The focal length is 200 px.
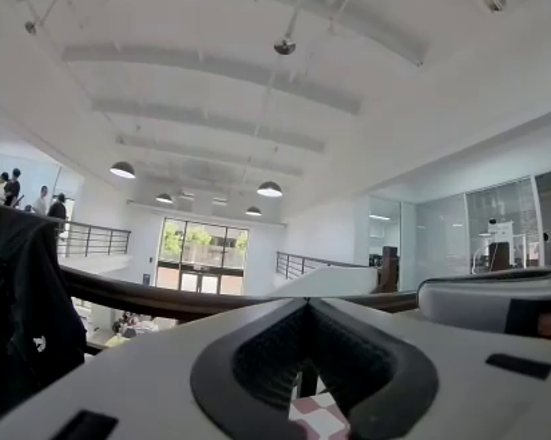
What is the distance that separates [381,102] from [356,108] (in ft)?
1.668

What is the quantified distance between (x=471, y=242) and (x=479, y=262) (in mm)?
376

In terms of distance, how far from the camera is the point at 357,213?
3248 millimetres

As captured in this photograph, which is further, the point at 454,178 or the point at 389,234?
the point at 389,234

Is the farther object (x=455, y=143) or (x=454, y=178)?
(x=454, y=178)

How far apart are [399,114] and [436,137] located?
30.37 inches

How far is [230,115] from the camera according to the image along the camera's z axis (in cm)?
362.3

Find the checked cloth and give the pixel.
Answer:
(322, 431)

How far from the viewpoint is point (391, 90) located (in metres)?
2.282

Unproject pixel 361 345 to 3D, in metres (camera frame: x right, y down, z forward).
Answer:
(0.029, 0.046, 0.062)

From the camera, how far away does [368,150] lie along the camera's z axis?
108.72 inches

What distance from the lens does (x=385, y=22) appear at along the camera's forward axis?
135.7 cm

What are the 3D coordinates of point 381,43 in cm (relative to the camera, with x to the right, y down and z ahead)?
(108.2, -189.6, 149.7)

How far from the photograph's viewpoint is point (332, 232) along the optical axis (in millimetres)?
3796

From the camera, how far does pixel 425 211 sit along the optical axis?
3.436 m

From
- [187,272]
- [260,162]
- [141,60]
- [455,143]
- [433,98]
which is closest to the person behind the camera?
[455,143]

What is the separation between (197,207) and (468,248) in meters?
6.492

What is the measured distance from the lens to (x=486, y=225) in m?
2.264
